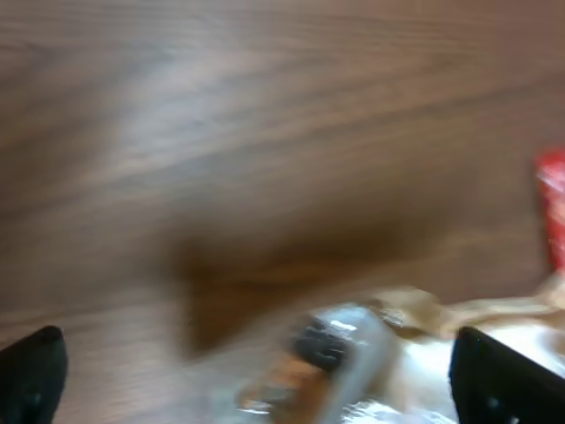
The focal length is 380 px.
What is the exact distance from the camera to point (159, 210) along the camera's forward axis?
7.56 inches

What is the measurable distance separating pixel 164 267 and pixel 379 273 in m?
0.14

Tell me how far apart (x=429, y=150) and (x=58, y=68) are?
0.22m

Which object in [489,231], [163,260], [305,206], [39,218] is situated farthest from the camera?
[489,231]

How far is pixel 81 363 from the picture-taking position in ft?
0.62

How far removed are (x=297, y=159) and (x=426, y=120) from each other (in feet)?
0.31

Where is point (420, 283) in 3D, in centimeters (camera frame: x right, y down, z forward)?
(9.8, 5.1, 28.1)

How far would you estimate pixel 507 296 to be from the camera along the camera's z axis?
0.33 metres

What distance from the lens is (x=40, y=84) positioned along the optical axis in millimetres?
160

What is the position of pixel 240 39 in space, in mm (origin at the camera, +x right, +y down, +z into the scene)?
(-22, -88, 193)

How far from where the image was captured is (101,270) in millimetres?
185

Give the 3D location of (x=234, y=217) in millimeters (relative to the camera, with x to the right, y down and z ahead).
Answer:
(-27, 3, 210)

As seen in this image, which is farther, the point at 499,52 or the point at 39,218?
the point at 499,52

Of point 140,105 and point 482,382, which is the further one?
point 140,105

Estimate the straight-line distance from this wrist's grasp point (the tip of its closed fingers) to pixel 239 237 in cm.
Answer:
12.2

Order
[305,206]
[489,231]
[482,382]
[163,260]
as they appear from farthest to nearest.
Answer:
[489,231] > [305,206] > [163,260] > [482,382]

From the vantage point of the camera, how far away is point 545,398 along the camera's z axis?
6.9 centimetres

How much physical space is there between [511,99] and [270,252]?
208mm

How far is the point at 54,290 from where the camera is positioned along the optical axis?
178 millimetres

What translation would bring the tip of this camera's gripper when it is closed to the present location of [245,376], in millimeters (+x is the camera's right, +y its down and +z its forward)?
(-15, 67, 139)

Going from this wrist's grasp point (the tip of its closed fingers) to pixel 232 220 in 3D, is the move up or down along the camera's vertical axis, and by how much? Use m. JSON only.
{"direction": "up", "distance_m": 0.029}

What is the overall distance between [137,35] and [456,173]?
220mm

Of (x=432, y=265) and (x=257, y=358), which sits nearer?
(x=257, y=358)

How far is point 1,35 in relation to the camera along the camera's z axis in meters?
0.15

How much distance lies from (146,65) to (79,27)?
0.03 meters

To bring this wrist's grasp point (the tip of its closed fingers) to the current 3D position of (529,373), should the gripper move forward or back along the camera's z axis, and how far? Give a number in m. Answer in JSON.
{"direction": "back", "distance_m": 0.020}

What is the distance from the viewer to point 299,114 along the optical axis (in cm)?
21.6
